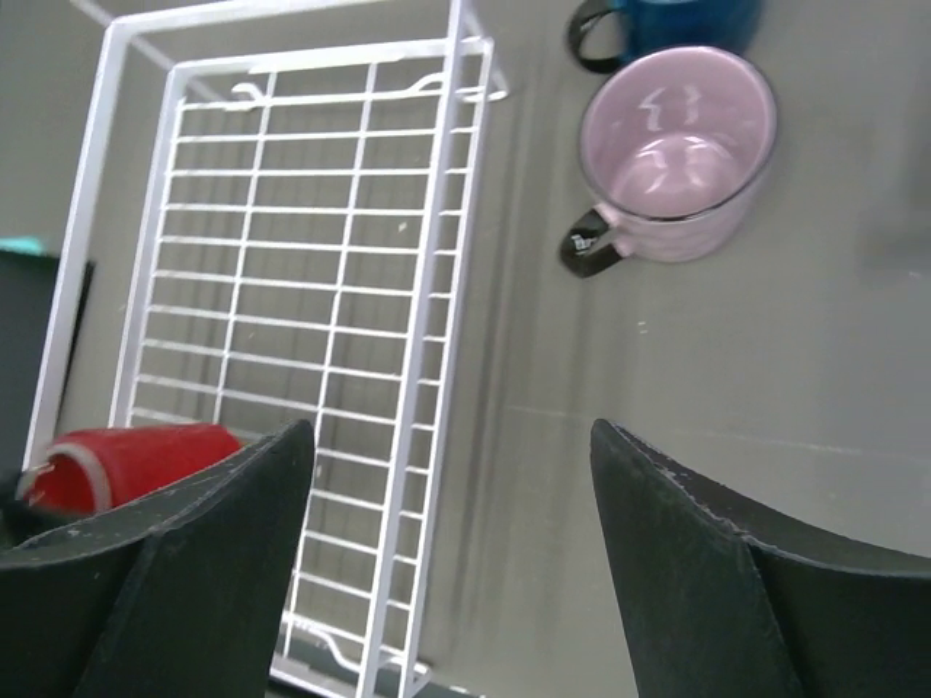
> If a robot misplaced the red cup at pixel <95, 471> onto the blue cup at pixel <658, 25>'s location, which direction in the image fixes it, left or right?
Left.
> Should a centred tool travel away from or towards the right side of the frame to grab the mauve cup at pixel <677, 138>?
Towards.
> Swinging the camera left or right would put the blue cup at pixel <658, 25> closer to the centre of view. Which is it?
Right.
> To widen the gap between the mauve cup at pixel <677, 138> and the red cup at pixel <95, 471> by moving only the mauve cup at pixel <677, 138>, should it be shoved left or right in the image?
Right.
